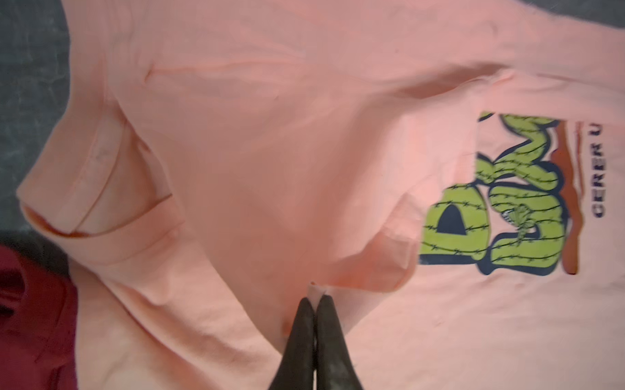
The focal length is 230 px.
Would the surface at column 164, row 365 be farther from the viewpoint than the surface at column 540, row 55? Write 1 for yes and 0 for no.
0
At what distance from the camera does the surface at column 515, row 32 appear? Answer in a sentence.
The surface at column 515, row 32 appears at a camera distance of 8 inches.
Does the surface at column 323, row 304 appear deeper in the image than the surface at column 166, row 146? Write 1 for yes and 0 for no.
0
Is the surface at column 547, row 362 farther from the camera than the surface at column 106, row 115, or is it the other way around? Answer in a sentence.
Between the surface at column 106, row 115 and the surface at column 547, row 362, the one that lies farther from the camera is the surface at column 547, row 362.
